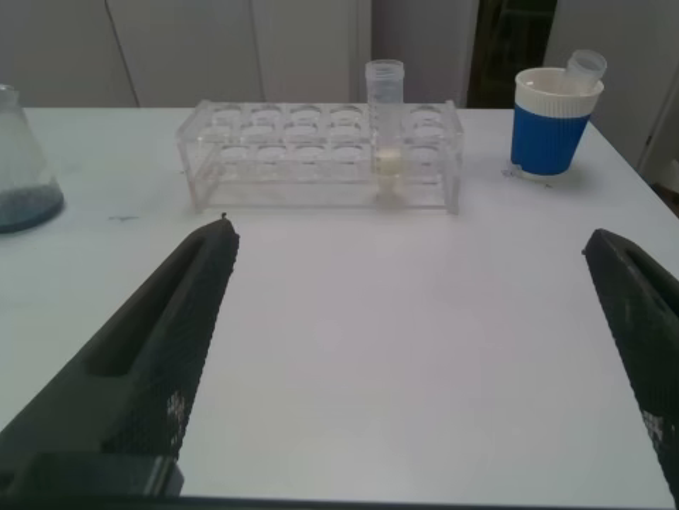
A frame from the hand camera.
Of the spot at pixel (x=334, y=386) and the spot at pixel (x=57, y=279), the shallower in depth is the spot at pixel (x=334, y=386).
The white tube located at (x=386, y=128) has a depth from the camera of 0.379 metres.
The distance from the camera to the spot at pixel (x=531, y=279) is 0.337 metres.
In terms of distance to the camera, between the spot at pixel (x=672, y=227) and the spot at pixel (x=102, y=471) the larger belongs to the spot at pixel (x=672, y=227).
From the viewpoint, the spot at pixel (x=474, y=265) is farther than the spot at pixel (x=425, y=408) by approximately 0.093 metres.
